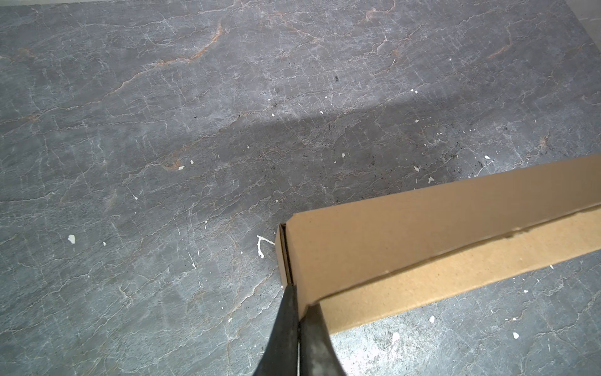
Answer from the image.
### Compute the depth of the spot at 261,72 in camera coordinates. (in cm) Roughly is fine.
around 30cm

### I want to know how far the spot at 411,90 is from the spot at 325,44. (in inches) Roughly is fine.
around 6in

